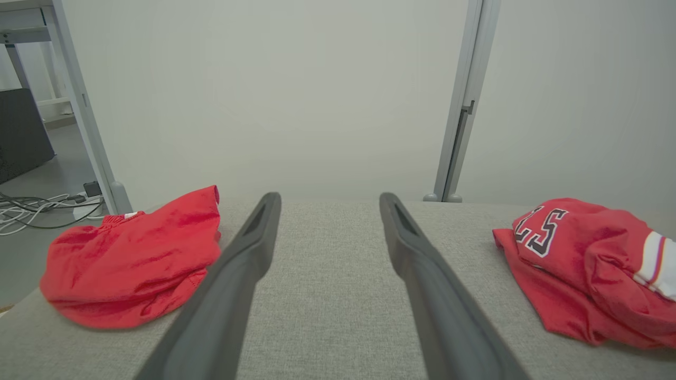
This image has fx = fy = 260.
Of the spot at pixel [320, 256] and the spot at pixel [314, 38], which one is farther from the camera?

The spot at pixel [314, 38] is further.

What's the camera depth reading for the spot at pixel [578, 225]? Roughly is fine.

Close to 243 mm.

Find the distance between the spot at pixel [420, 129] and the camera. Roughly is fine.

Maybe 674 mm.

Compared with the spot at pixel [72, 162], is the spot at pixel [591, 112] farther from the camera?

no

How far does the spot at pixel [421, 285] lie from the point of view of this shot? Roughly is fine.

Its depth is about 68 mm.

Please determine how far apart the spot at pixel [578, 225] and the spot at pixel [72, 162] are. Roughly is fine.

Straight line: 2345 mm.

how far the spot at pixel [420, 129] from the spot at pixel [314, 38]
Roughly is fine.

Estimated: 343 mm.

